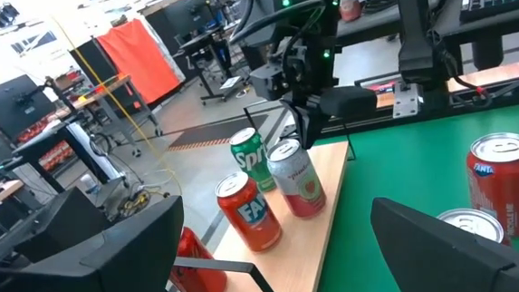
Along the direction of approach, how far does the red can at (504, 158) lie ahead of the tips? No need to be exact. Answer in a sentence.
Only counting the approach direction, the red can at (504, 158) is forward of the fingertip plane by 8 inches.
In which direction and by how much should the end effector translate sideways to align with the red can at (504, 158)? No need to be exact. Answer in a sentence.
Measured sideways from the fingers, the position of the red can at (504, 158) is 10 inches right.
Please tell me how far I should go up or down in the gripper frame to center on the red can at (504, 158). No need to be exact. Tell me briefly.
It's 2 inches down.
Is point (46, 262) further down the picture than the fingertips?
Yes.
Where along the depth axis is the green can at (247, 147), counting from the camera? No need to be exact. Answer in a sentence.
The green can at (247, 147) appears at a camera distance of 21 inches.
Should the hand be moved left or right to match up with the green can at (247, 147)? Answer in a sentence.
The green can at (247, 147) is positioned to the gripper's left.
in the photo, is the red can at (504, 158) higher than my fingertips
Yes.
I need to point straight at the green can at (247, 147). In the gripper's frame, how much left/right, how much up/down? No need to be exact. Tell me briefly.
You'd move 1 inch left and 4 inches down.
